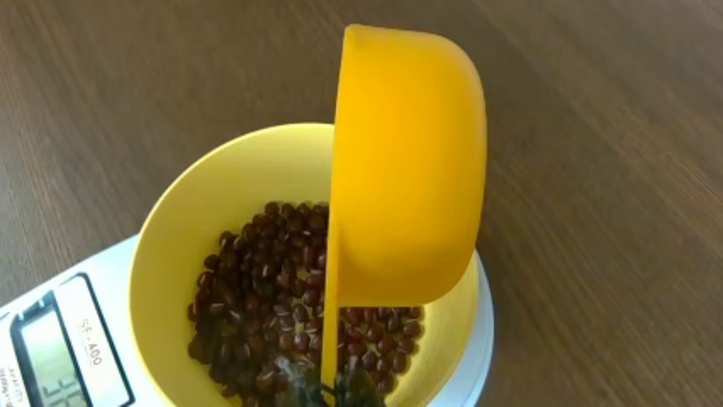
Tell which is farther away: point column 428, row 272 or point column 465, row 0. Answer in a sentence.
Of point column 428, row 272 and point column 465, row 0, the one farther from the camera is point column 465, row 0.
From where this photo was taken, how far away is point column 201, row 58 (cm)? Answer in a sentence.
The distance from the camera to point column 201, row 58 is 34.4cm.
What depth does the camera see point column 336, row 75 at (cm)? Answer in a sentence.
Seen from the camera, point column 336, row 75 lies at a depth of 34.0cm.
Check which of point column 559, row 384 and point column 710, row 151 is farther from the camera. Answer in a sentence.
Looking at point column 559, row 384 and point column 710, row 151, the one further back is point column 710, row 151.
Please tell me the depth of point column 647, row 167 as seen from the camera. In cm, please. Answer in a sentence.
From the viewpoint of this photo, point column 647, row 167 is 31.2cm away.
